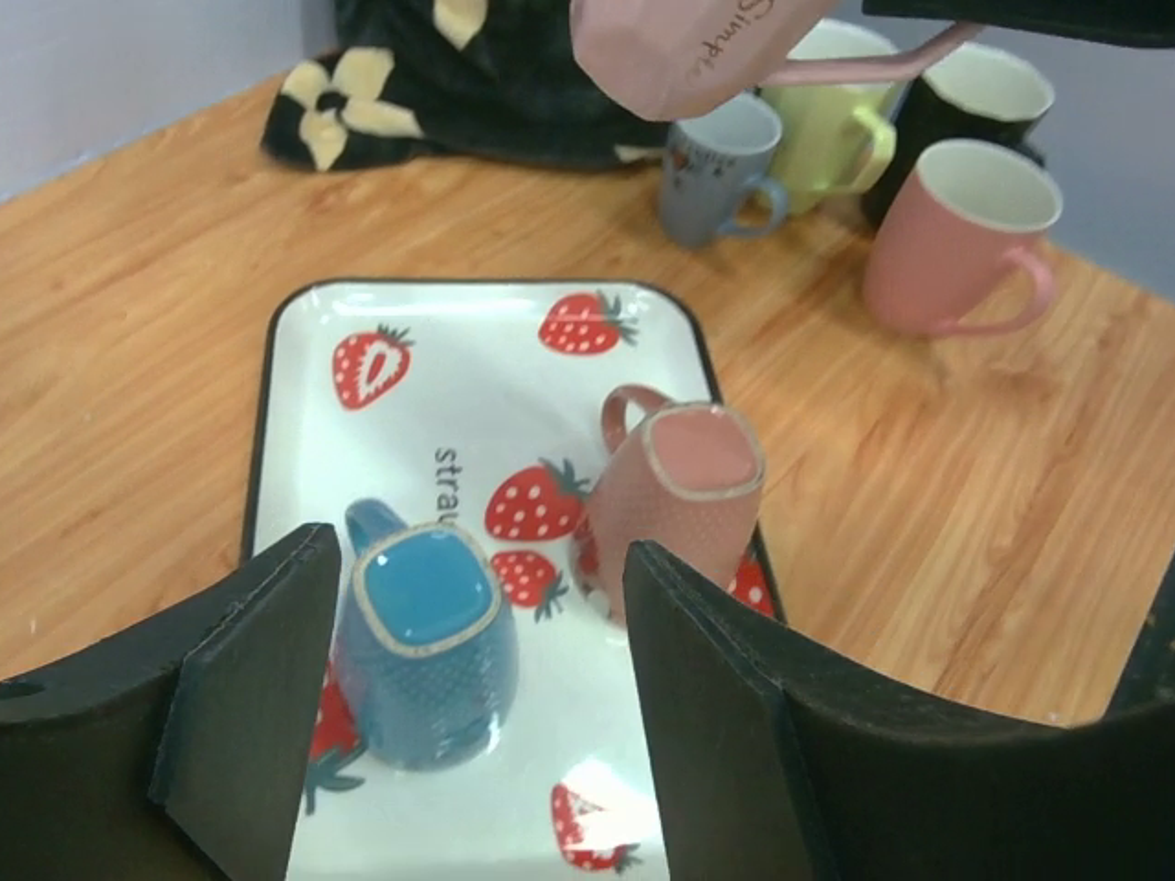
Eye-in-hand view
<question>If someone who confuses left with right were asked to point at the object on the left here, which would they point at, the blue mug @ column 423, row 632 or the pale pink mug @ column 981, row 202?</question>
<answer>The pale pink mug.</answer>
<question>To check whether a tray fits between them, you run a ruler from the pale pink mug @ column 981, row 202 toward the blue mug @ column 423, row 632. Which way in the picture does it point, left or right?</question>
<answer>Left.</answer>
<question>If someone said the pale pink mug @ column 981, row 202 is farther from the camera than the blue mug @ column 423, row 632, would they be right or wrong?</question>
<answer>Right.</answer>
<question>Moving the pale pink mug @ column 981, row 202 and the blue mug @ column 423, row 632 only sideways so that one eclipses the other as seen from the camera, which does the eclipsing, the blue mug @ column 423, row 632 or the pale pink mug @ column 981, row 202?</question>
<answer>The blue mug.</answer>
